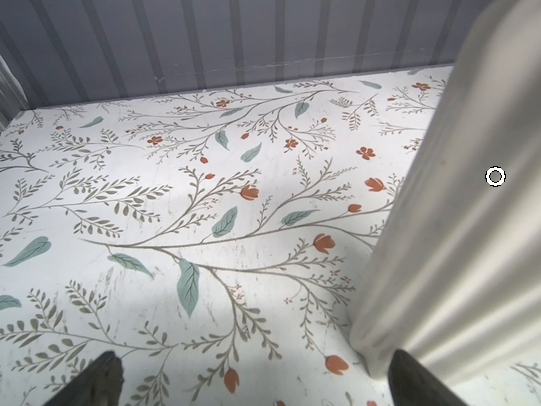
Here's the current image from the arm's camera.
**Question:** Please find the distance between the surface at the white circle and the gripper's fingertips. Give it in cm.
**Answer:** 8.5

